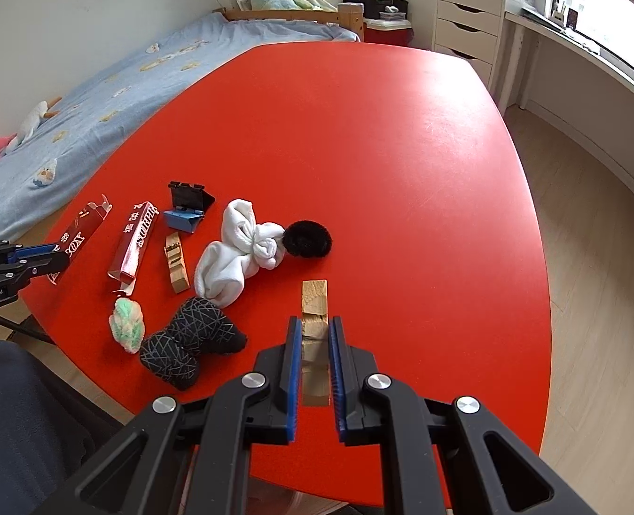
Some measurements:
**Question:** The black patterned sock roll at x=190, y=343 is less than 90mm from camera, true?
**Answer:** no

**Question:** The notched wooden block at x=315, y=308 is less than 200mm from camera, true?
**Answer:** yes

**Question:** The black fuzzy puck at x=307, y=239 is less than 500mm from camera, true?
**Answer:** yes

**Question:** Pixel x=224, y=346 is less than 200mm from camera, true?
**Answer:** yes

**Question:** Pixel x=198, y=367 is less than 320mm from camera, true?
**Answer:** yes

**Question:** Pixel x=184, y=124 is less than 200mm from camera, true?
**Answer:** no

